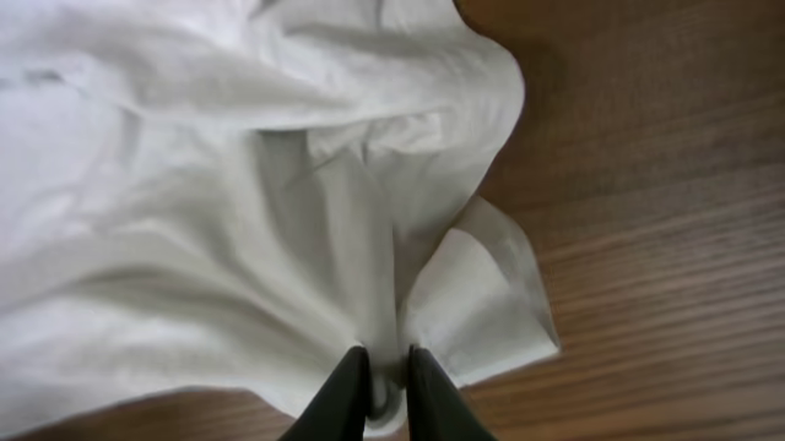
Should the hand be moved left or right to match up with the white cloth @ (252, 141)?
A. right
B. left
Answer: B
What vertical correction in the tool frame aligns the tool tip with the white cloth @ (252, 141)?
A. 2.5 cm up
B. 2.5 cm down
Answer: A
Tell me whether the jaws would still fall short of the white cloth @ (252, 141) once pushed 6 cm along their axis.
A. No
B. Yes
Answer: B
